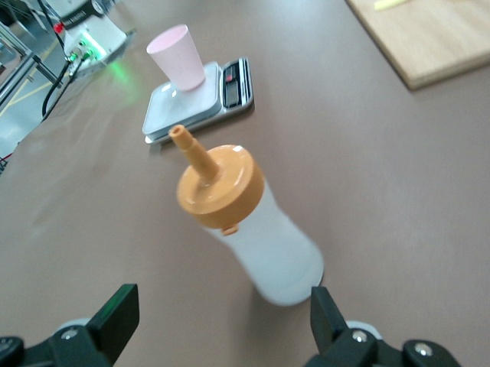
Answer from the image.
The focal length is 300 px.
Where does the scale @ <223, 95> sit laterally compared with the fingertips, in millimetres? left by 24 millimetres
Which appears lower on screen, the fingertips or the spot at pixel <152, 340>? the spot at pixel <152, 340>
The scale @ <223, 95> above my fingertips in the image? yep
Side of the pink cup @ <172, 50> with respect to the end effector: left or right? left
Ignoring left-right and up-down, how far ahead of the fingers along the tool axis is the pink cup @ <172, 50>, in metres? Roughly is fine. ~0.32 metres
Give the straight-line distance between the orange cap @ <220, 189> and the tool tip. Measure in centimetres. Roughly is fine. ~6 centimetres
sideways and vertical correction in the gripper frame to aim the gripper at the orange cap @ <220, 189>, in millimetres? left by 4 millimetres, up by 56 millimetres
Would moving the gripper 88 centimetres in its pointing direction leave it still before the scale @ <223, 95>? nope
